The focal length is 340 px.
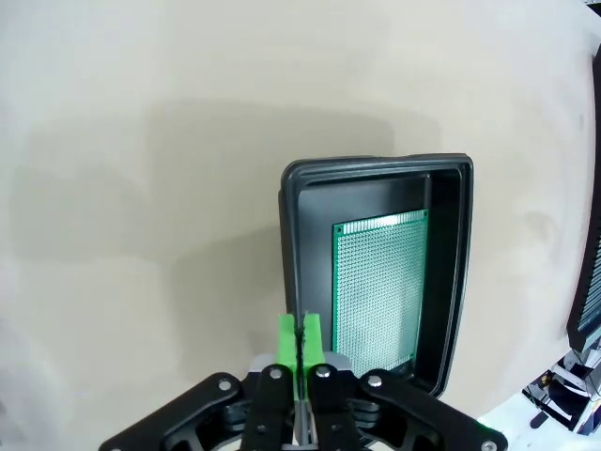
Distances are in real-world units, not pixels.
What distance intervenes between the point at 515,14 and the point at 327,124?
246 mm

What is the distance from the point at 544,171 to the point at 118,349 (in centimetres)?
43.0

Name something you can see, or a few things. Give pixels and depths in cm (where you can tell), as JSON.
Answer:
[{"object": "perforated green BCB", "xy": [376, 283], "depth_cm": 18.9}, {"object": "tray", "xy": [376, 174]}]

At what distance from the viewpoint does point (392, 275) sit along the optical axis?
193 millimetres

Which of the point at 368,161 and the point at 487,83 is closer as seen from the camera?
the point at 368,161

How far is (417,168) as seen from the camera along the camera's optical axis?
0.522ft

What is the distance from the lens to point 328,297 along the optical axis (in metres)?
0.177

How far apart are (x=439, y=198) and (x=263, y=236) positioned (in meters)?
0.111

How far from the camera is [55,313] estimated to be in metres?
0.179

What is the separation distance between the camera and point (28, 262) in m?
0.165

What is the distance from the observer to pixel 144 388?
212 millimetres

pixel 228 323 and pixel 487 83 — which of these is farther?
pixel 487 83

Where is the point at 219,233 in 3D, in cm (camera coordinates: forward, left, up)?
(20.5, 5.0, -0.2)

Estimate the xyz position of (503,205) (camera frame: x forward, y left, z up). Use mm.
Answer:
(286, -195, 24)

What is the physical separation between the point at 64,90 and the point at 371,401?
21.6 cm

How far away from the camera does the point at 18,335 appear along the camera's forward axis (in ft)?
0.559

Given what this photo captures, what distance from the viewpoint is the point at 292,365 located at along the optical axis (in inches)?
4.63

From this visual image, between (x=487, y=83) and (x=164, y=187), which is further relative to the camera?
(x=487, y=83)
